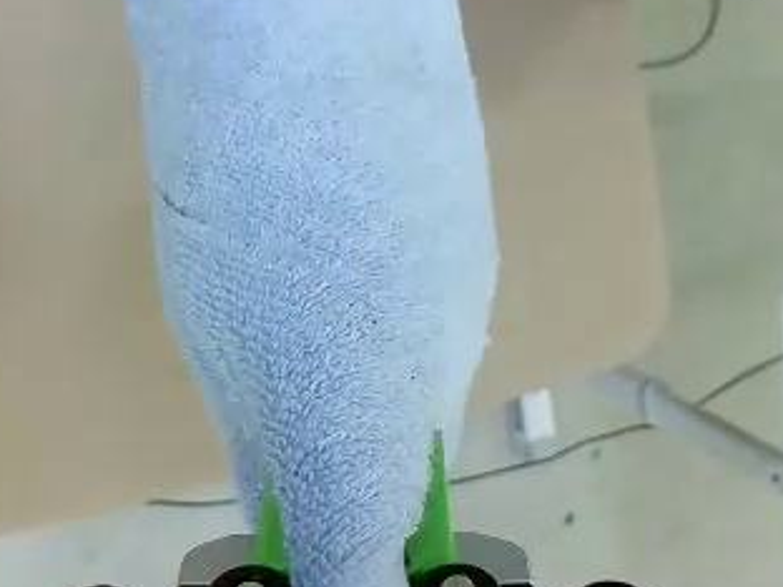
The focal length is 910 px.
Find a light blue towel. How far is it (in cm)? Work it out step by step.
Location: (317, 149)
Opposite edges: (162, 276), (493, 234)
Size in pixels = sqrt((493 - 162)^2 + (276 - 234)^2) = 334 px
Actual size: about 5.6 cm
Distance = focal length * actual size / size in pixels = 910 * 5.6 / 334 = 15.3 cm
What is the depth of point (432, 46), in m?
0.16
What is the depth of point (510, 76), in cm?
57.5
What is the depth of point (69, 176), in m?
0.51
